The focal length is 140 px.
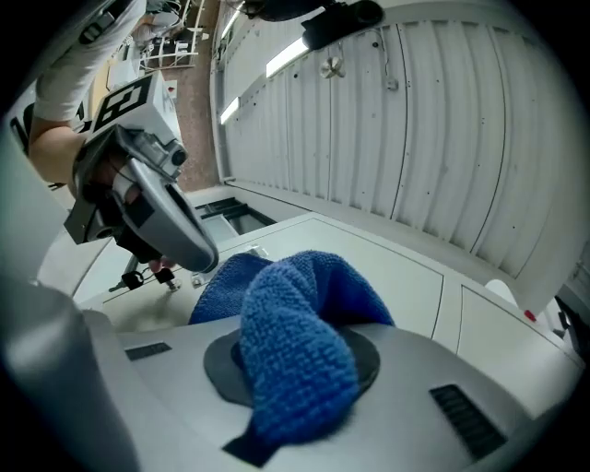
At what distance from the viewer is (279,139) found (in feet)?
6.111

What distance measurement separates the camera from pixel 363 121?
0.955m

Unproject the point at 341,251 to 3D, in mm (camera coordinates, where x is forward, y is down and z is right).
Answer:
(186, 22, 63)

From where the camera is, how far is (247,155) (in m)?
2.798

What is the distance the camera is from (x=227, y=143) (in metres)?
3.471

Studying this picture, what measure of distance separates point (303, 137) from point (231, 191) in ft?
9.301

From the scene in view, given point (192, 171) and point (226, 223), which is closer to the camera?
point (226, 223)

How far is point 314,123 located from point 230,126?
3.083 m

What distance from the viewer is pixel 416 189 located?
2.829 feet

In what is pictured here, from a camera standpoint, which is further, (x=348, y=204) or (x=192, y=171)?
(x=192, y=171)

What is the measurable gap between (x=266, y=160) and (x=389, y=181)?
2065 millimetres

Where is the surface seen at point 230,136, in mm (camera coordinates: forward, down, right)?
(3191, -2760, -1848)

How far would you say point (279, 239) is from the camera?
19.9cm

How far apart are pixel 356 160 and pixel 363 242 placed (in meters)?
1.277

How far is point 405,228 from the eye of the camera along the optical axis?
98.3 centimetres

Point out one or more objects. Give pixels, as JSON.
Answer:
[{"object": "cloth", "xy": [295, 314]}]

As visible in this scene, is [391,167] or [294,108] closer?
[391,167]

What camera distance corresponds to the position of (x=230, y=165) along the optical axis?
3.816 meters
